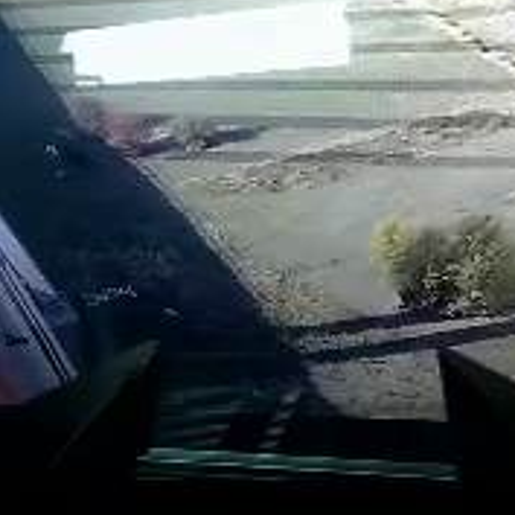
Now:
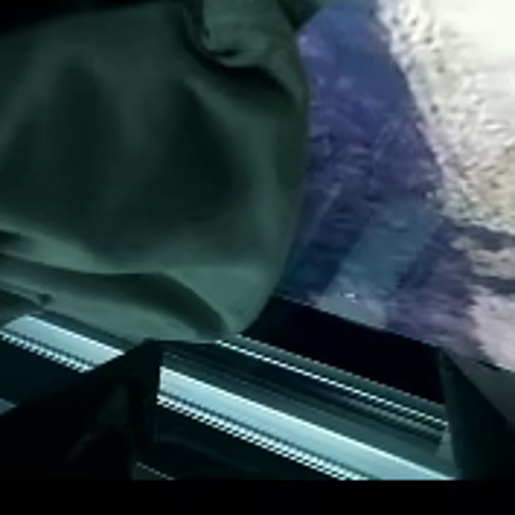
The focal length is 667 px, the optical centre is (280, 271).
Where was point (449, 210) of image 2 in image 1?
[295, 321]
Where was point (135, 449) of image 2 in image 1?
on the gripper
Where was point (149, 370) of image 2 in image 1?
on the gripper
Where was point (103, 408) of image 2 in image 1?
on the gripper
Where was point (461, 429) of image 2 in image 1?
on the gripper
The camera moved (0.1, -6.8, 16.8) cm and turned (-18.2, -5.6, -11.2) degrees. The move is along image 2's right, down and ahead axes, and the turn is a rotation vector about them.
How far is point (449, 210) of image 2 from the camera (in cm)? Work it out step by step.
In image 1: (295, 321)
Lens distortion: small
Without the rotation = (295, 321) rotated by (18.2, 5.6, 11.2) degrees = (373, 115)
Disparity in y = 115 - 210 = -95 px
Pixels from centre = 115 - 271 = -156 px
Depth = (focal length * move down - pixels from centre * move ahead) / disparity = (667 * (-6.8) - (-156) * 16.8) / (-95) = (-4535.6 - (-2620.8)) / (-95) = -1914.8 / (-95) = 20.2 cm
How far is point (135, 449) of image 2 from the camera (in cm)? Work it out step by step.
In image 1: it moves with the camera, so can't triangulate
Depth by eye ~ 14.8 cm
